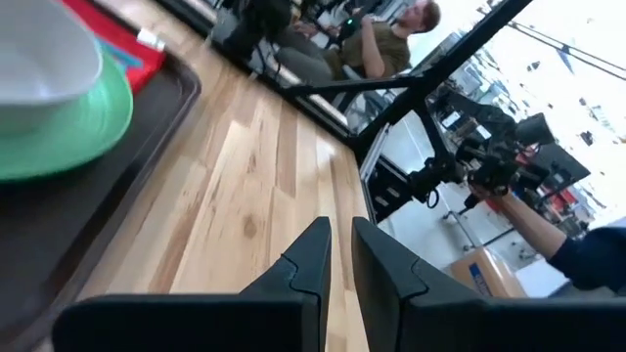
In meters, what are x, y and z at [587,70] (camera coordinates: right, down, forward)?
(3.177, -1.265, 3.658)

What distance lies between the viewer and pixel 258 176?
1.528 feet

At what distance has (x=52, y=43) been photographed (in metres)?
0.29

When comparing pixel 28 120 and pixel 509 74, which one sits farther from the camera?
pixel 509 74

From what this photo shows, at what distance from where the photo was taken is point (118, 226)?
25.6 centimetres

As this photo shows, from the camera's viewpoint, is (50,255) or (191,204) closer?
(50,255)

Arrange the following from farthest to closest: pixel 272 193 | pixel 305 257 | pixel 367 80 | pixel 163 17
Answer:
1. pixel 367 80
2. pixel 163 17
3. pixel 272 193
4. pixel 305 257

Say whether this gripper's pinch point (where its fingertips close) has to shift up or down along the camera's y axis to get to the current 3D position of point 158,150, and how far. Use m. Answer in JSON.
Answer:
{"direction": "up", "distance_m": 0.050}

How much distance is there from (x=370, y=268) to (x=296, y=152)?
1.720ft

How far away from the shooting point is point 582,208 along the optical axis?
11.362ft

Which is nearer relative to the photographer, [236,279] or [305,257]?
[305,257]

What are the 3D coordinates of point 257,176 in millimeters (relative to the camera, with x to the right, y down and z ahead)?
(-84, -4, 464)

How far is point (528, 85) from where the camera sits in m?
4.15

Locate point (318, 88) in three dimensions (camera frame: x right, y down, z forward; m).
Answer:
(0.007, -0.203, 0.709)

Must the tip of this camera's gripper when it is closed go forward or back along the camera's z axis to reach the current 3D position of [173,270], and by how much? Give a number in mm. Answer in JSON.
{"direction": "forward", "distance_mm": 175}

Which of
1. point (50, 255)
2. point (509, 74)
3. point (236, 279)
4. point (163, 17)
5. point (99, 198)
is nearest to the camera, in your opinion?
point (50, 255)

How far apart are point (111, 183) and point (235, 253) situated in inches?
5.47

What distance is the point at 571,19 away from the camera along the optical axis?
385.8cm

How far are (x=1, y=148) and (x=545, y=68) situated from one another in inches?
202.85

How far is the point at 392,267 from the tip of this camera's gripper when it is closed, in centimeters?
4.0

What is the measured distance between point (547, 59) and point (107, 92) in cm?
509.6

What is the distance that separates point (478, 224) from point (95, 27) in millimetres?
4377

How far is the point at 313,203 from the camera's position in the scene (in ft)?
1.71

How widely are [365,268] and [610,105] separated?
4.73 meters

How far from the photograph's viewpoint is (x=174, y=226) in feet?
1.03

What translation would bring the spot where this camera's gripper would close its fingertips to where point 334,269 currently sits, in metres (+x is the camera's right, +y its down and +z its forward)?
(0.016, 0.108, 0.336)

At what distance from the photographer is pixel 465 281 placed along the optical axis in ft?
9.90
